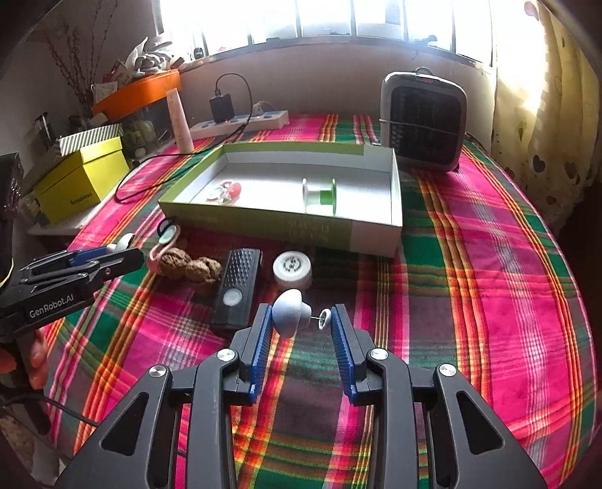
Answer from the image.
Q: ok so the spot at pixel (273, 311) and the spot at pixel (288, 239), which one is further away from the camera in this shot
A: the spot at pixel (288, 239)
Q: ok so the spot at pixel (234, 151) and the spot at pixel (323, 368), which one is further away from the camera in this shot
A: the spot at pixel (234, 151)
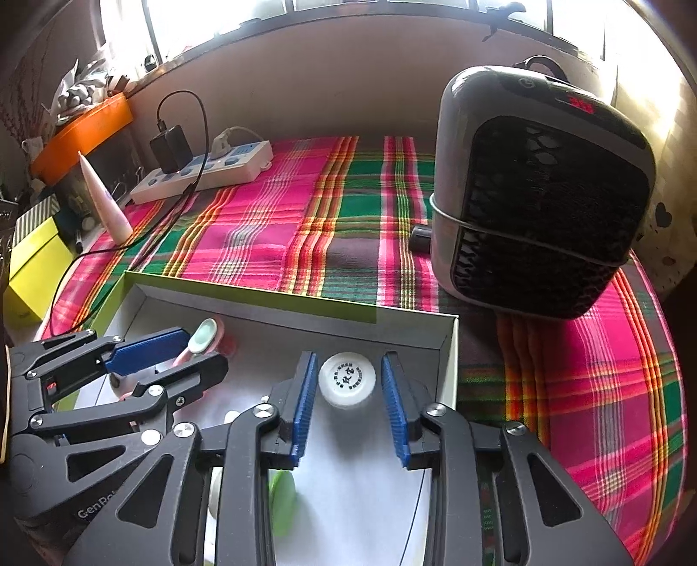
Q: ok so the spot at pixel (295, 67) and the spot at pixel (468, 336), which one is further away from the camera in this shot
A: the spot at pixel (295, 67)
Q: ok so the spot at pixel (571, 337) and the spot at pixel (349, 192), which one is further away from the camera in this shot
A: the spot at pixel (349, 192)
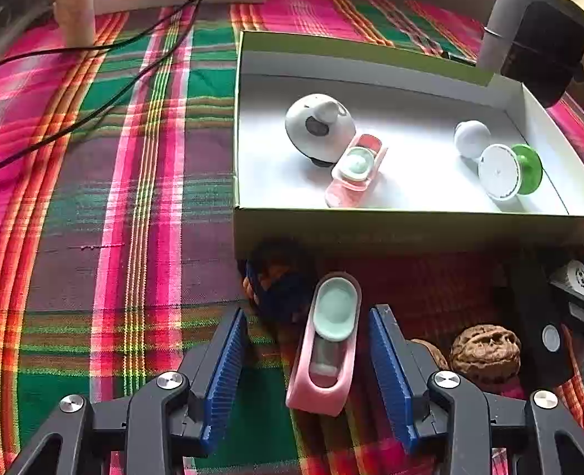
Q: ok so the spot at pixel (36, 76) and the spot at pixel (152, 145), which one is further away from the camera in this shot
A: the spot at pixel (36, 76)
